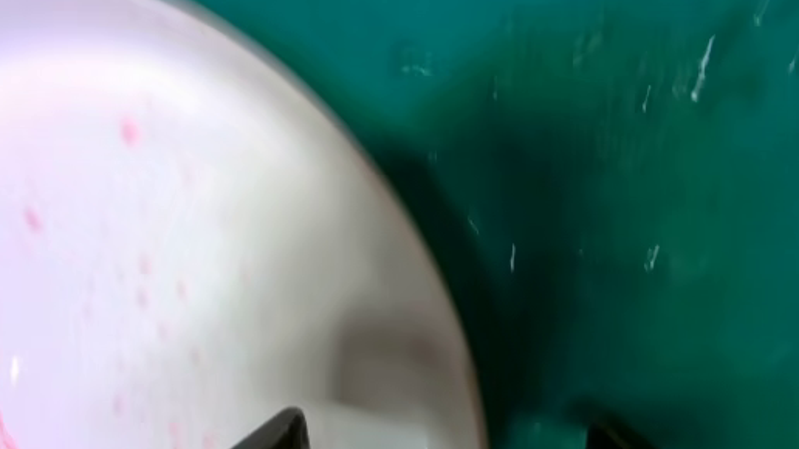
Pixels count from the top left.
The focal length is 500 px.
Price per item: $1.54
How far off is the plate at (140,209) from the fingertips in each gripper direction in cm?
That's 6.6 cm left, 3.5 cm up and 3.0 cm forward.
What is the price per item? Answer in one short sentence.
The price per item is $1.54.
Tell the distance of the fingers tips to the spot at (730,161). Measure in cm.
About 7.4 cm.
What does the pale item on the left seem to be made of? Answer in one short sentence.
It seems to be made of a smooth, hard material such as ceramic or plastic.
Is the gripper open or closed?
The gripper is open, with a wide gap between its two dark fingertips.
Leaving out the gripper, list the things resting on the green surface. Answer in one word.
Plate
